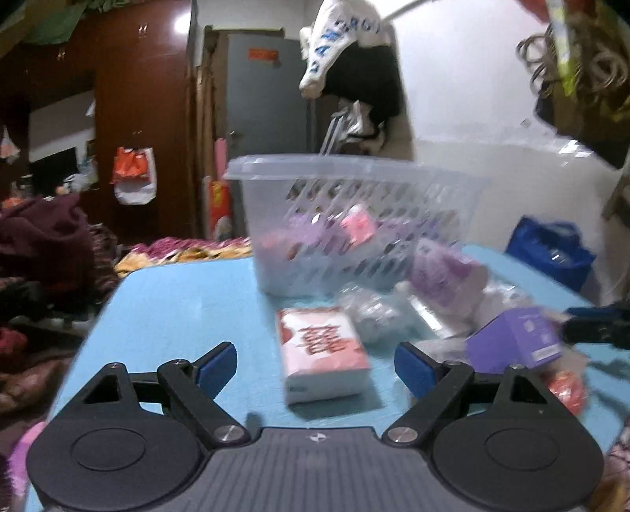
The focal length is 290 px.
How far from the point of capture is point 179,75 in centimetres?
162.1

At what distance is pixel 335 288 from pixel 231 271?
0.126m

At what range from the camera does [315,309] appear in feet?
0.680

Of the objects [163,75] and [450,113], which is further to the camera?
[163,75]

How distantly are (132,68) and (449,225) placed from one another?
8.046ft

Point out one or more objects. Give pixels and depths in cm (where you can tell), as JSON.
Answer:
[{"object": "purple box", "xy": [516, 339], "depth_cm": 12.7}, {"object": "blue table", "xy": [177, 299], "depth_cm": 26.8}, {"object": "red-and-white box", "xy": [323, 351], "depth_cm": 16.7}, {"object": "clear slotted basket", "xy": [354, 221]}, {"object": "blue bag", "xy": [551, 256], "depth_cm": 54.6}, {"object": "bed", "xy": [190, 255]}]

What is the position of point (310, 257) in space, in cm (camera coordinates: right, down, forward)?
(-0.4, -1.9, 26.1)

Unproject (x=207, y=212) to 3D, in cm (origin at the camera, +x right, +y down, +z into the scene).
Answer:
(-88.9, -55.7, 228.1)

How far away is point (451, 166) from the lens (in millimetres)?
964

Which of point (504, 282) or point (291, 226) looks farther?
point (504, 282)

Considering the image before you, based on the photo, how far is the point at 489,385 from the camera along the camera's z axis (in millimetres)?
80

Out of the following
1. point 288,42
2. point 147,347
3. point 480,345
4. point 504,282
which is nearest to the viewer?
point 480,345

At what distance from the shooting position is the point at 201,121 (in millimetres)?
2096

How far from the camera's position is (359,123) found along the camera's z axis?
1268 millimetres

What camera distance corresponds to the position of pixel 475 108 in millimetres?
775

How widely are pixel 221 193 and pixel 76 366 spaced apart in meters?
2.354

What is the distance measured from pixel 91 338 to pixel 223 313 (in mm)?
128

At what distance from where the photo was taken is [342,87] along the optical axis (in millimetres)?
1042
